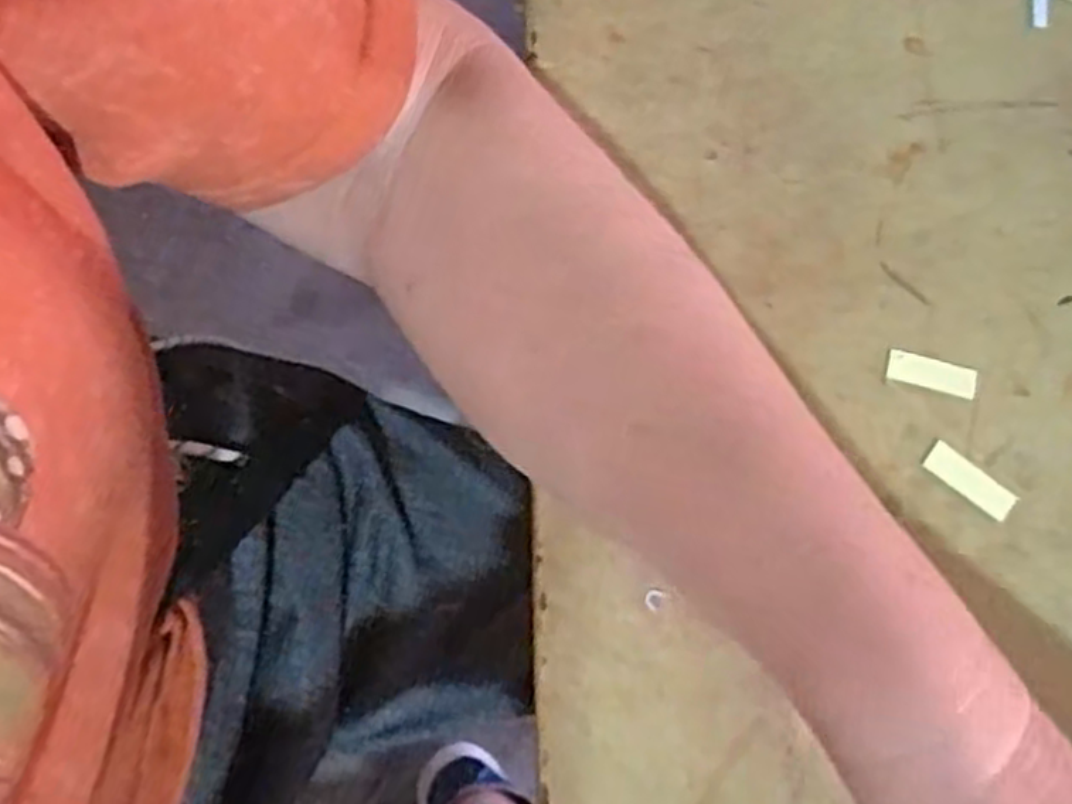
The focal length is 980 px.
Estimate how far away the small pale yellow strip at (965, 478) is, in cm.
29.9
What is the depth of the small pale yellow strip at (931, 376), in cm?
31.0
